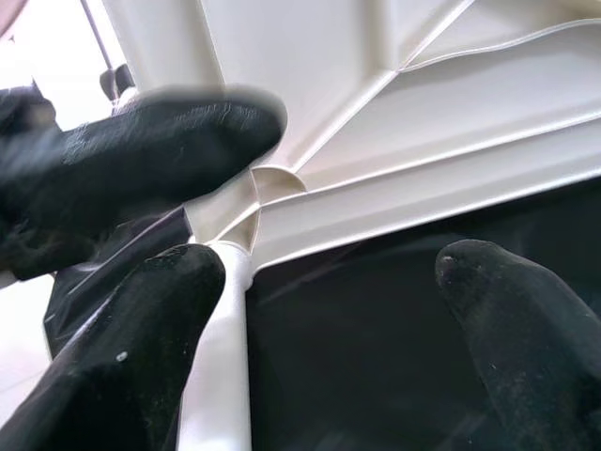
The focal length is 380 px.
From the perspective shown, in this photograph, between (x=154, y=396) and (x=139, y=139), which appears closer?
(x=154, y=396)

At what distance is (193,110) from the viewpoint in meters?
0.099

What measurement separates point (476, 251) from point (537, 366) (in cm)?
2.9

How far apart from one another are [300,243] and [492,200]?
0.440 ft

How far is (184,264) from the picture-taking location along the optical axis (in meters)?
0.081

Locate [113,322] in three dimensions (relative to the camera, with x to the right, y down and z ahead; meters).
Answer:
(-0.031, 0.017, 0.063)

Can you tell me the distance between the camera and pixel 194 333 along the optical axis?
8.4 centimetres

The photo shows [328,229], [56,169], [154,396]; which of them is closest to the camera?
[154,396]

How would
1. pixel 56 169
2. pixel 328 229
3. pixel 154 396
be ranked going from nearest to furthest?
pixel 154 396
pixel 56 169
pixel 328 229

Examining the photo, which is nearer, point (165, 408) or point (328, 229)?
point (165, 408)

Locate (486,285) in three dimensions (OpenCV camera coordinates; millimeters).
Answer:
(38, 13, 78)

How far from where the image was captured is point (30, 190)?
0.297ft

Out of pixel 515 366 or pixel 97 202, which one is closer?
pixel 515 366

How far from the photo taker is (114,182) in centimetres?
9.5

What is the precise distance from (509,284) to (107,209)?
94 millimetres

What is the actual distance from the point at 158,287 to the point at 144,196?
3.7cm

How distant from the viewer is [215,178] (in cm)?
10.4

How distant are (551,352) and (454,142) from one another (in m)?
0.197

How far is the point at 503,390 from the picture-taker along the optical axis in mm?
73

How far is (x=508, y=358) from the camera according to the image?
0.235 feet

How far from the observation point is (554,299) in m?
0.065

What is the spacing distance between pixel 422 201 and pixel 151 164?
0.638ft

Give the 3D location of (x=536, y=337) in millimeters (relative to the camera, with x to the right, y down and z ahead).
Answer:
(40, 20, 64)
